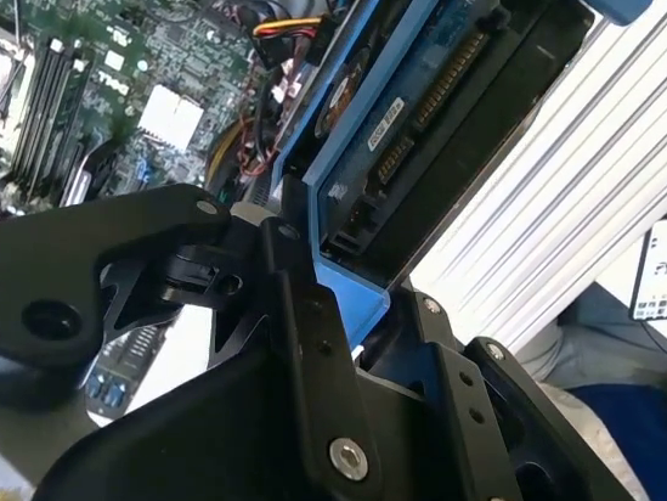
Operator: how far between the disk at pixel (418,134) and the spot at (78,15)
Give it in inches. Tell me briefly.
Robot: They're about 14.7 inches apart.
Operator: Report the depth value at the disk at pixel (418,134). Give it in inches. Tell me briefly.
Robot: I'd say 4.6 inches.
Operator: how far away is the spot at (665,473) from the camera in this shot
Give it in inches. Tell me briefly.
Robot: 29.6 inches.
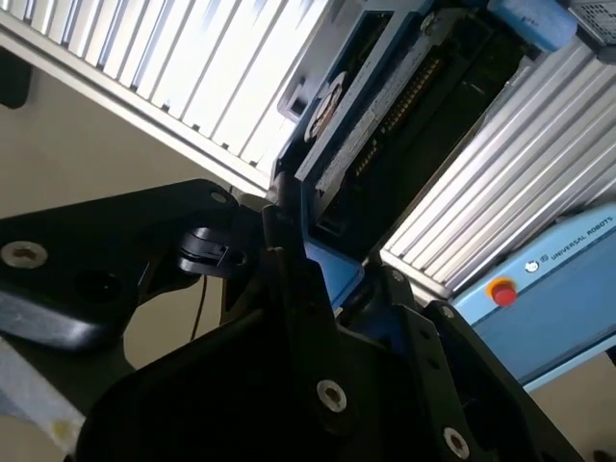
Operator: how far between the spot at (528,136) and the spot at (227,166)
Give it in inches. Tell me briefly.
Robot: They're about 14.3 inches apart.
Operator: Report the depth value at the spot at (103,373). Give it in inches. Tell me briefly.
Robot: I'd say 2.5 inches.
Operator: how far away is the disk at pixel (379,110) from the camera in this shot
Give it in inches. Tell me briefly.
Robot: 4.8 inches.
